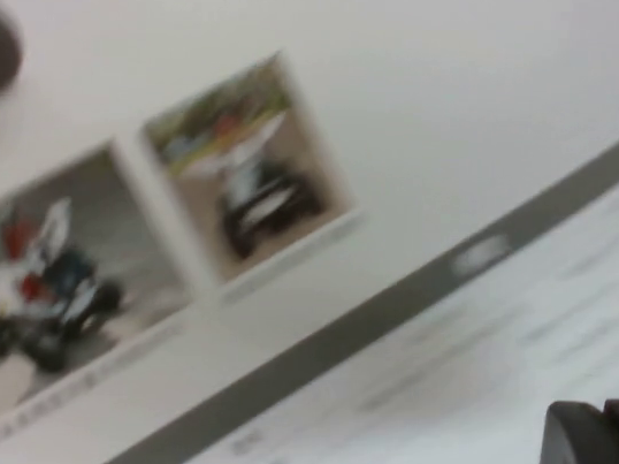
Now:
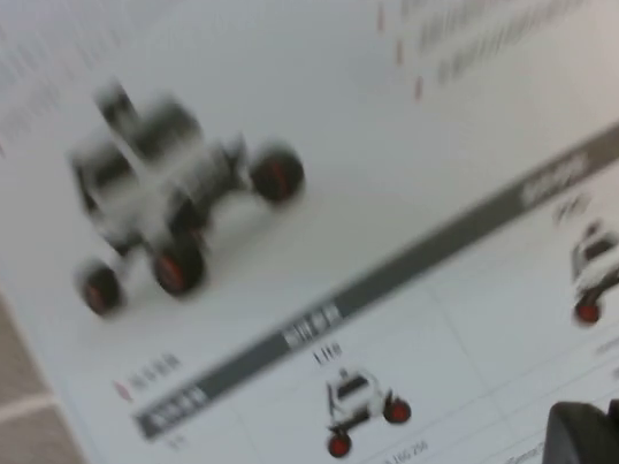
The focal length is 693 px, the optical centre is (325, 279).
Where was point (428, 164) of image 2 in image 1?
[427, 55]
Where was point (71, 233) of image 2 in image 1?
out of view
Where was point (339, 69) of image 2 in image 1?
out of view
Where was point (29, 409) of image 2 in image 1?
out of view
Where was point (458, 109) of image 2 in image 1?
out of view
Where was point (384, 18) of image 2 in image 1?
out of view
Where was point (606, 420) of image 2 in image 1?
on the gripper
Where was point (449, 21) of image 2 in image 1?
out of view
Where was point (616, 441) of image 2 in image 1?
on the gripper
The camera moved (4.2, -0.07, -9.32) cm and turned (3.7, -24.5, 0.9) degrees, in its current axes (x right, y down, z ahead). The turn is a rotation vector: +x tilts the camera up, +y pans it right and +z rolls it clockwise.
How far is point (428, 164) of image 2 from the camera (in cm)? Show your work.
In image 1: (427, 55)
Lens distortion: small
With the camera's turn undone = (427, 55) rotated by (-3.7, 24.5, -0.9) degrees = (763, 66)
Disparity in x = 763 - 428 = 335 px
Pixels from centre = 763 - 325 = 438 px
Depth = (focal length * move right - pixels from centre * move ahead) / disparity = (693 * 4.2 - 438 * (-9.32)) / 335 = (2910.6 - (-4082.16)) / 335 = 6992.76 / 335 = 20.9 cm
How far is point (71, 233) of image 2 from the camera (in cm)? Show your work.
In image 1: out of view, so can't triangulate
Estimated depth: about 23.7 cm
